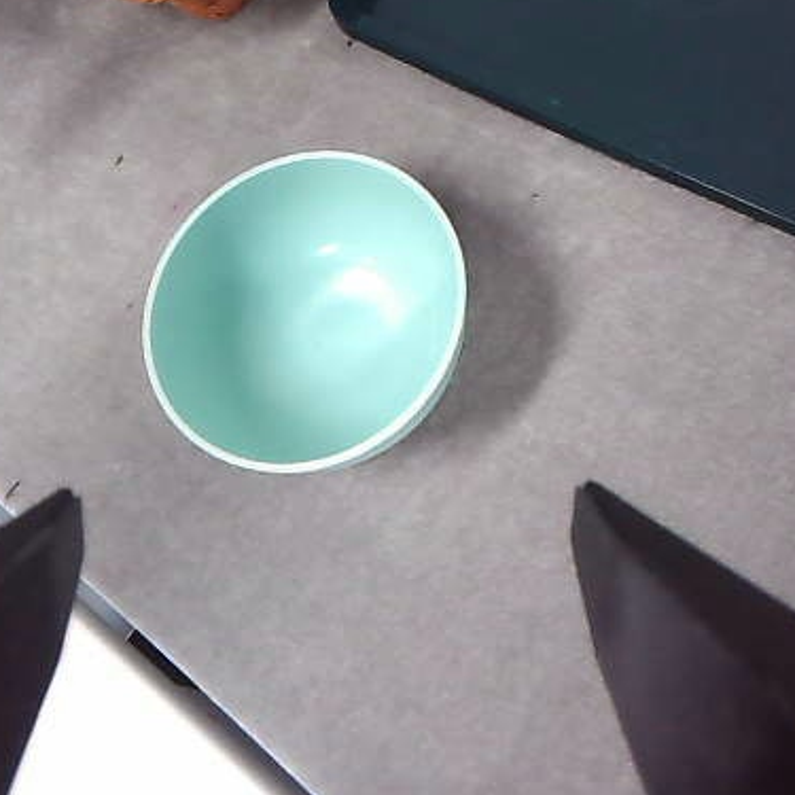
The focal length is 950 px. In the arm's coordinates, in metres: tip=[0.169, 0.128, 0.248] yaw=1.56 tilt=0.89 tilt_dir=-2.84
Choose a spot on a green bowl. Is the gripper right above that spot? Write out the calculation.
Green bowl: at (306, 295)
Spot straight below the gripper: (564, 669)
Gap right in the image ≈ -0.090 m
Gap up in the image ≈ 0.144 m
Image right, in the arm's axes = (cos(yaw), sin(yaw)) = (cos(1.56), sin(1.56)) = (0.011, 1.000)
Image up, in the arm's axes = (-sin(yaw), cos(yaw)) = (-1.000, 0.011)
Move = gap right · image right + gap up · image up = -0.090 · (0.011, 1.000) + 0.144 · (-1.000, 0.011) = (-0.145, -0.088) m
Goal = tip + move = (0.169, 0.128) + (-0.145, -0.088) = (0.024, 0.040) m
Length of the move = √((-0.145)² + (-0.088)²) = 0.170 m
Lined up (within 0.02 m)? 0.170 ≥ 0.02, so no
